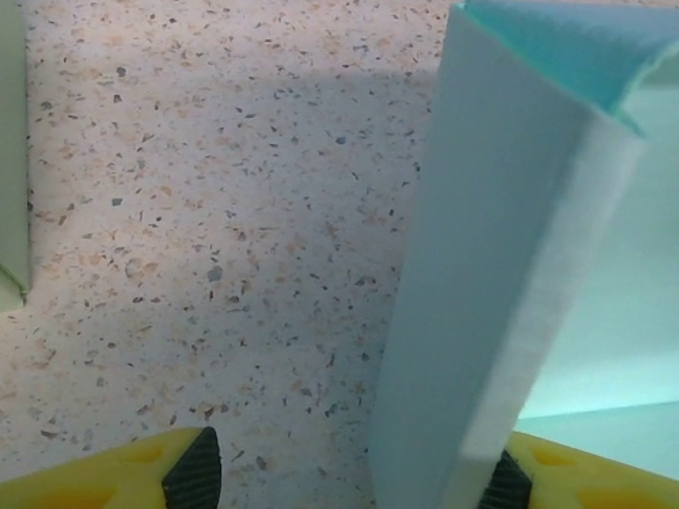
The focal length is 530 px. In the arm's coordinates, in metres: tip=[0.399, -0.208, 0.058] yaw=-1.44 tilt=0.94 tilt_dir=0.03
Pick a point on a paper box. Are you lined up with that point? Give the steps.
Paper box: at (537, 201)
Spot straight below the gripper: (323, 477)
Error right in the picture ≈ 0.013 m
Error up in the picture ≈ 0.021 m
Picture right, in the arm's axes = (cos(yaw), sin(yaw)) = (cos(-1.44), sin(-1.44)) = (0.130, -0.991)
Picture up, in the arm's axes = (-sin(yaw), cos(yaw)) = (0.991, 0.130)
Move = error right × picture right + error up × picture up = 0.013 × (0.130, -0.991) + 0.021 × (0.991, 0.130) = (0.023, -0.010) m
Goal = tip + move = (0.399, -0.208) + (0.023, -0.010) = (0.422, -0.218) m
Distance to move = √(0.023² + (-0.010)²) = 0.025 m
Lined up (within 0.02 m)? 0.025 ≥ 0.02, so no
